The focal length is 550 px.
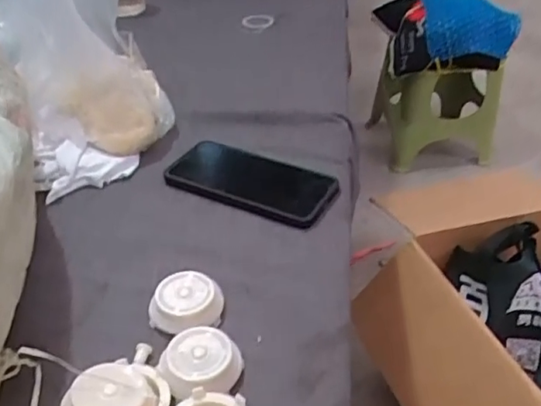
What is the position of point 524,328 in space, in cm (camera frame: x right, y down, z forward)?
(48.5, 24.0, 105.7)

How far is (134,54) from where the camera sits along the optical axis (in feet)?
2.258

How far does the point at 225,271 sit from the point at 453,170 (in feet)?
6.449

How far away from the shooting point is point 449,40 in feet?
5.392

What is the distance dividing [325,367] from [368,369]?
0.857 meters

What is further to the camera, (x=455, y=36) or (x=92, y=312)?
(x=455, y=36)

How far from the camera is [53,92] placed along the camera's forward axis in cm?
59.4

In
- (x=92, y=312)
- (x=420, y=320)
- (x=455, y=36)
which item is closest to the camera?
(x=92, y=312)

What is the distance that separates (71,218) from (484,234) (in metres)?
0.817

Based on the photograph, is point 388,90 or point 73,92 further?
point 388,90

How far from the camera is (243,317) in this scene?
423 millimetres

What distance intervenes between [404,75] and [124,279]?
1.456 meters

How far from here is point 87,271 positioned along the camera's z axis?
46.0cm

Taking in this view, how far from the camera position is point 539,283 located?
1.009m

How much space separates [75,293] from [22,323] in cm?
6.1

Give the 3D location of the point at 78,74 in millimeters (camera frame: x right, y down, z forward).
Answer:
(-191, -128, 553)

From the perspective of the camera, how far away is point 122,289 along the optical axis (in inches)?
17.80

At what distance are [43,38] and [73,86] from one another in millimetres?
55

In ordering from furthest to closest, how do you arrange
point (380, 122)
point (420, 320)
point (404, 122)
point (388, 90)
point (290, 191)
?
1. point (380, 122)
2. point (388, 90)
3. point (404, 122)
4. point (420, 320)
5. point (290, 191)

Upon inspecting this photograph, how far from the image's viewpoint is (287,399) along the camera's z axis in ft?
1.195

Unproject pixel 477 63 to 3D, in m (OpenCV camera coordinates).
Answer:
(0.644, -0.436, 1.726)

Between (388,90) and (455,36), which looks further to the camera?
(388,90)

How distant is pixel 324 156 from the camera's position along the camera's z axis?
0.610 m
